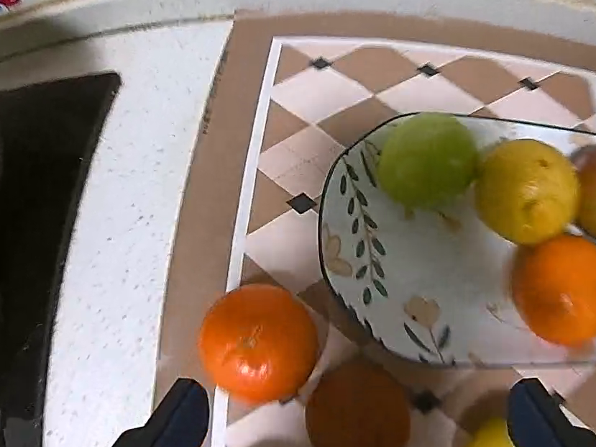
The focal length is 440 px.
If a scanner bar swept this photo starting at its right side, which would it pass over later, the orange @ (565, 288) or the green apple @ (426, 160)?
the green apple
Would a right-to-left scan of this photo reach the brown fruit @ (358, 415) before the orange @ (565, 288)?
no
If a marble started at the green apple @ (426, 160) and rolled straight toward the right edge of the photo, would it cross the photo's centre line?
no
